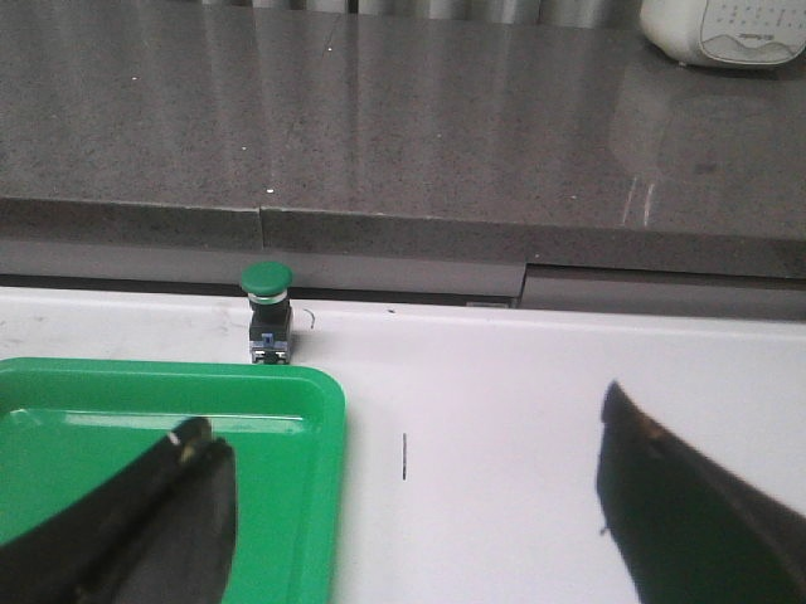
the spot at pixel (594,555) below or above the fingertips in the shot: below
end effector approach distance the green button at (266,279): 33 cm
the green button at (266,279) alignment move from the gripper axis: left 10 cm and down 8 cm
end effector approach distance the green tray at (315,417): 28 cm
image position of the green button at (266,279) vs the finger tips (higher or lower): higher
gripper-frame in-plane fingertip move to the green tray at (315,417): left 6 cm and down 17 cm
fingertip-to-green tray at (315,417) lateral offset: left 6 cm
